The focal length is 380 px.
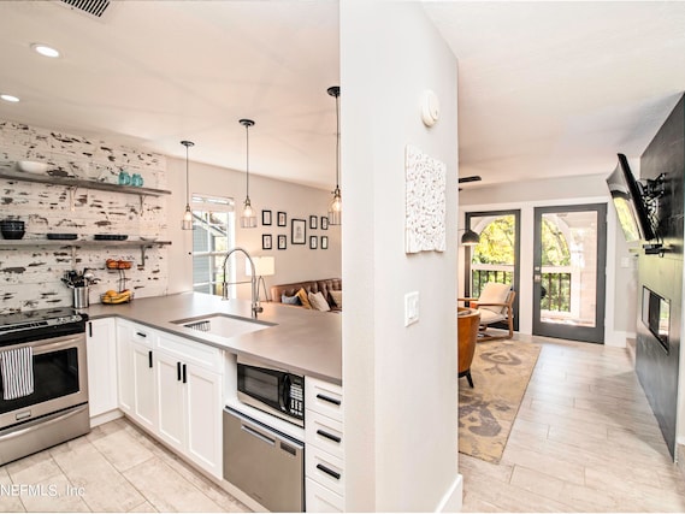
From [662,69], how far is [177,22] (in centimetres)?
267

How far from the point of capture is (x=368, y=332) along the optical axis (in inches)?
52.8

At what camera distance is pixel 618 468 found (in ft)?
8.05

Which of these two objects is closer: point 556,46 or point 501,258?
point 556,46

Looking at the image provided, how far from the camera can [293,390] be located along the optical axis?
1.82 metres

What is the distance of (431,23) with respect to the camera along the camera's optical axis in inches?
68.1

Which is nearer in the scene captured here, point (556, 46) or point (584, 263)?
point (556, 46)

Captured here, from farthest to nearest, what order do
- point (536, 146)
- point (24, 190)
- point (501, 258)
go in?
point (501, 258), point (536, 146), point (24, 190)

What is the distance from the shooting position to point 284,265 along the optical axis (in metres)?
5.92

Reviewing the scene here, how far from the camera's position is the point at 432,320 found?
5.86 ft

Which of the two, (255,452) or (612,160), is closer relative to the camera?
(255,452)

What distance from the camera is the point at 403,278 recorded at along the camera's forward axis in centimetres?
150

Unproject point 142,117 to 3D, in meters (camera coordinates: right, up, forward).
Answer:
(-1.58, 1.10, 2.95)

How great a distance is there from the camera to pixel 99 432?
2850 mm

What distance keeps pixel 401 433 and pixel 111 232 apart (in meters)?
3.47

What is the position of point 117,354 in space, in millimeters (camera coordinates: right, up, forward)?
(-1811, -784, 2995)

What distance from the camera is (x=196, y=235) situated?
4.70m

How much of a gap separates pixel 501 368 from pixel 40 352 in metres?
4.25

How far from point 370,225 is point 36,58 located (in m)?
2.18

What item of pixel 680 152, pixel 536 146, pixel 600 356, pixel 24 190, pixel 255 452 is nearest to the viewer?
pixel 255 452

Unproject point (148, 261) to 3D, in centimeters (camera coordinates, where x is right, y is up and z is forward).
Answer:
(-209, -5, 402)

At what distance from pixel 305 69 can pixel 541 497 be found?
2834 millimetres

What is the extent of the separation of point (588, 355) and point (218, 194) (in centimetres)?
510
